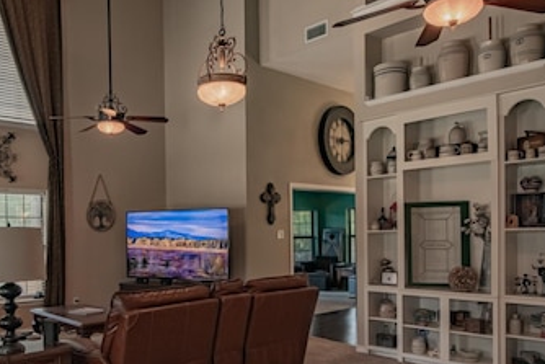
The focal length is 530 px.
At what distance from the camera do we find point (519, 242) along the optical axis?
5.08 metres

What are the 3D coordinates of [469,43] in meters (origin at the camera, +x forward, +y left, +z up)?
(5.44, -1.80, 1.27)

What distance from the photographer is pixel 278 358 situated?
4.22 meters

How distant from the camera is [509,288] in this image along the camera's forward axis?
4.96 m

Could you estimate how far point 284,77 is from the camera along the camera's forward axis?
773 cm

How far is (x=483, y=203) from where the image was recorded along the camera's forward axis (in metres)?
5.27

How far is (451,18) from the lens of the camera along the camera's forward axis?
11.6 ft

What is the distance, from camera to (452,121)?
5532mm

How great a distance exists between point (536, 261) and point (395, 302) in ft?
4.47

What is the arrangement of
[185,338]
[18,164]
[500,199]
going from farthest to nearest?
[18,164]
[500,199]
[185,338]

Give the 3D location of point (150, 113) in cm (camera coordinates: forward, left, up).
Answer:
(809, 189, 103)

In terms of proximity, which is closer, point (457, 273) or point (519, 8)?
point (519, 8)

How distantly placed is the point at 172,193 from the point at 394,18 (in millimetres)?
4038

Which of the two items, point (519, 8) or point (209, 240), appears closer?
point (519, 8)

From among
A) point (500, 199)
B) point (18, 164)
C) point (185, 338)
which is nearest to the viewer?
point (185, 338)

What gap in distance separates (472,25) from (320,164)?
10.6 feet

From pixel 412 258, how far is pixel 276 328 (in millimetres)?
2034

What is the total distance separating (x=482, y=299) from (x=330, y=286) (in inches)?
249

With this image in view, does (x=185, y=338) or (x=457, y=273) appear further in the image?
(x=457, y=273)

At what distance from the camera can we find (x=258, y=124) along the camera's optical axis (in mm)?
7259

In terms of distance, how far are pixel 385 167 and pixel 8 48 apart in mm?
5002

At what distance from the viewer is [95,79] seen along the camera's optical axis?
7495 millimetres

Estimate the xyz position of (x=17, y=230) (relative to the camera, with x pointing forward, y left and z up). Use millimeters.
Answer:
(2928, 1501, -284)
